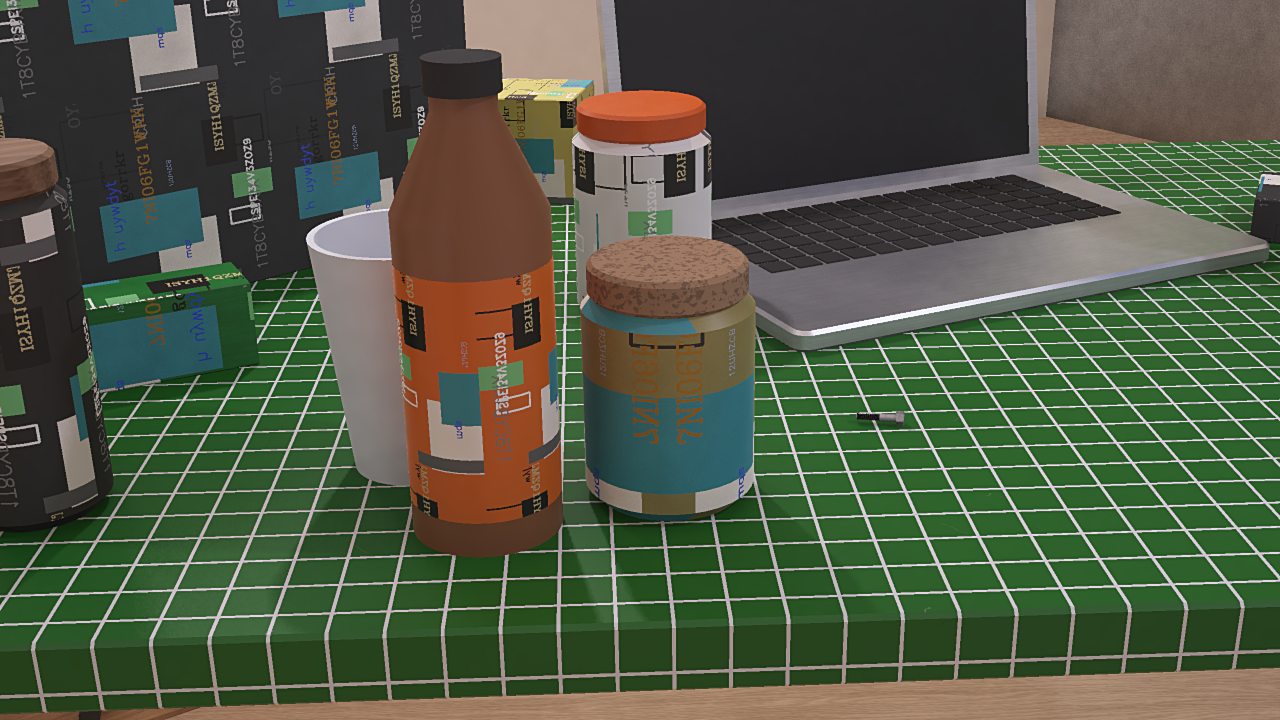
In camera coordinates, point (x=1053, y=165) has a depth of 116 centimetres.
The depth of the bolt near (x=883, y=417) is 71 centimetres.
Along the camera's viewing axis, the laptop near (x=894, y=164) is 106 centimetres out.
Straight-line distance, the laptop near (x=894, y=164) to the bottle near (x=476, y=321): 57 centimetres.
